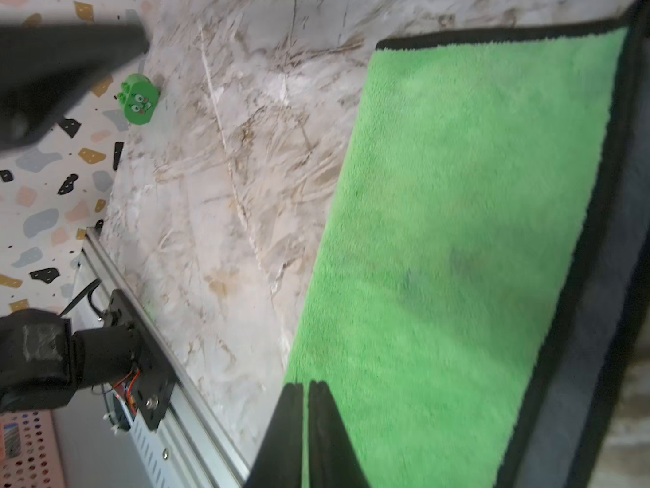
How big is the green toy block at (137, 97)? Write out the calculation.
True size ≈ 6.5 cm
Endpoints: (128, 120), (146, 77)
Size in pixels = √((146 - 128)² + (120 - 77)²) = 47 px
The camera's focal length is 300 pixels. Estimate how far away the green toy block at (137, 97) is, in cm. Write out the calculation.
Distance from the camera = focal length · true size / size in pixels = 300 · 6.5 / 47 = 41.5 cm
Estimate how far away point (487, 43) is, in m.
0.17
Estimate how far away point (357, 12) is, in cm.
23.4
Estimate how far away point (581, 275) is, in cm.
13.5
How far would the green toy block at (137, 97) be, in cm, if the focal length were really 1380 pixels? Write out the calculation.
Distance from the camera = focal length · true size / size in pixels = 1380 · 6.5 / 47 = 190.9 cm
